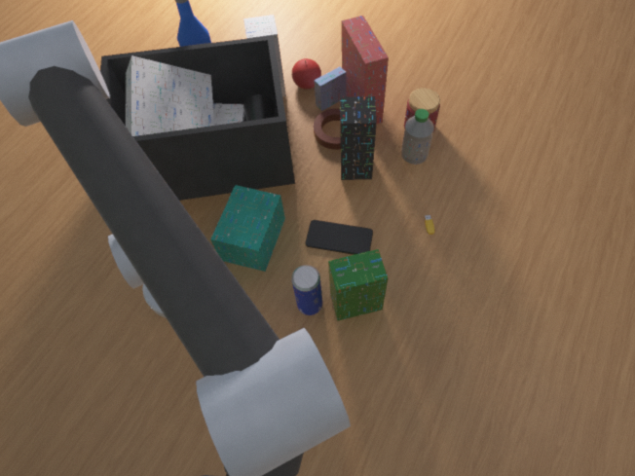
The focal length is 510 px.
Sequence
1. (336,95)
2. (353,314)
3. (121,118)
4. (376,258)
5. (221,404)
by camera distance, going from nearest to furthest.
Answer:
(221,404), (376,258), (353,314), (121,118), (336,95)

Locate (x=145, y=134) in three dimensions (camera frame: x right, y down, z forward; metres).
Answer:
(-0.339, -0.204, 1.009)

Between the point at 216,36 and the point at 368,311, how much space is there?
94.4cm

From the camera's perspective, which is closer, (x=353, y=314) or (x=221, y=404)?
(x=221, y=404)

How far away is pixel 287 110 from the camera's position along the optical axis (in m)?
1.32

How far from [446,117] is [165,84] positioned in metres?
0.69

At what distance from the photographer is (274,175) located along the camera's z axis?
3.820ft

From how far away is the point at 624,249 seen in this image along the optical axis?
3.545 ft

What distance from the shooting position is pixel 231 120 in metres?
1.17

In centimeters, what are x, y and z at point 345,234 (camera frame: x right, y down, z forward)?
(6.2, -0.9, 112.2)

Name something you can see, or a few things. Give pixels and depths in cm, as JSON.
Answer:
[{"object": "bottle", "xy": [417, 137], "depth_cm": 113.1}, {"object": "box", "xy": [330, 89], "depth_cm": 126.5}, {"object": "phone", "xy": [339, 238], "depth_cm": 111.8}]

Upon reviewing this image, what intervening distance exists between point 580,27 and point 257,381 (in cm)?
146.8

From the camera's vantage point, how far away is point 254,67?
119.4 cm

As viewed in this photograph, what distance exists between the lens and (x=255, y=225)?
1040 millimetres

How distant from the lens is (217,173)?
3.702 ft

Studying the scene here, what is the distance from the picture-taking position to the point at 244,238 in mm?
1027

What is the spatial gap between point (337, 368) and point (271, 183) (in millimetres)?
453

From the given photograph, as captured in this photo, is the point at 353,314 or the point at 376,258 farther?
the point at 353,314
